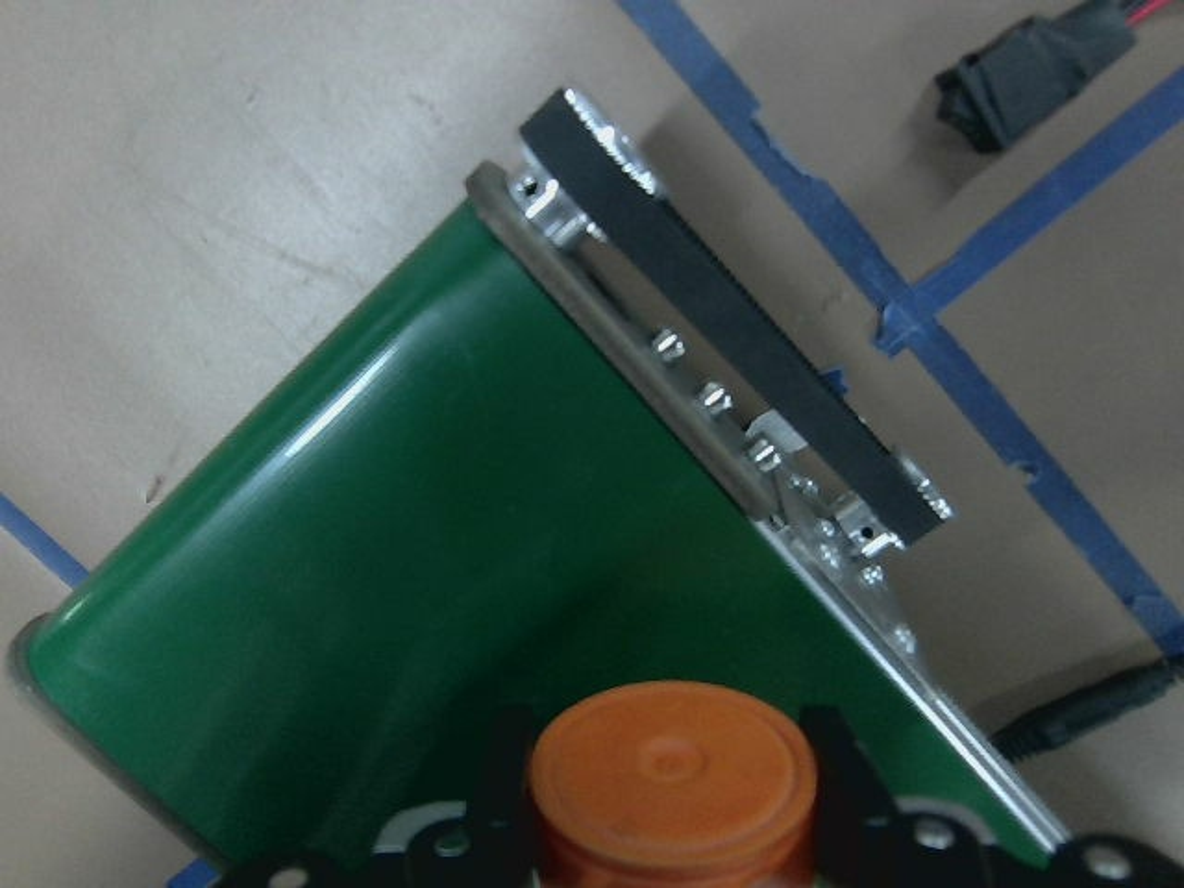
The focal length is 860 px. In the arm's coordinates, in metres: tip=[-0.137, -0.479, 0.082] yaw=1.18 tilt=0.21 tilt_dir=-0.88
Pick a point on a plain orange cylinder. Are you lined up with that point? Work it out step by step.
Plain orange cylinder: at (668, 785)
Spot straight below the gripper: (672, 559)
Error right in the picture ≈ 0.001 m
Error up in the picture ≈ 0.012 m (measured in the arm's xy plane; from this camera angle, the point appears below the landing spot)
Picture right, in the arm's axes = (cos(yaw), sin(yaw)) = (cos(1.18), sin(1.18)) = (0.381, 0.925)
Picture up, in the arm's axes = (-sin(yaw), cos(yaw)) = (-0.925, 0.381)
Move = error right × picture right + error up × picture up = 0.001 × (0.381, 0.925) + 0.012 × (-0.925, 0.381) = (-0.011, 0.005) m
New position = tip + move = (-0.137, -0.479) + (-0.011, 0.005) = (-0.148, -0.474) m
Distance to move = √((-0.011)² + 0.005²) = 0.012 m
Lined up (within 0.02 m)? 0.012 < 0.02, so yes
